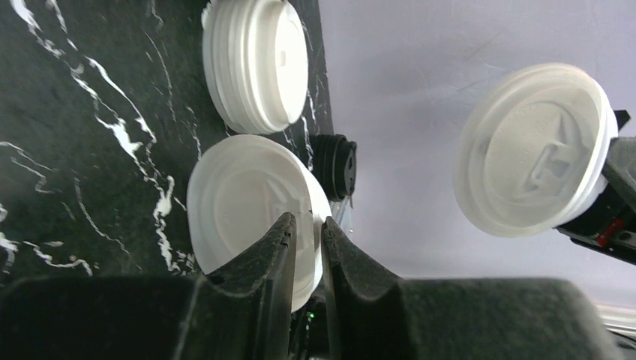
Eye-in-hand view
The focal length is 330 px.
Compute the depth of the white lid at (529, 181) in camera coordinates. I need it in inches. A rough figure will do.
In this image, the depth of the white lid at (529, 181) is roughly 6 inches.
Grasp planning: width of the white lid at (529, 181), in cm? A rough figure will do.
The white lid at (529, 181) is approximately 7 centimetres in width.
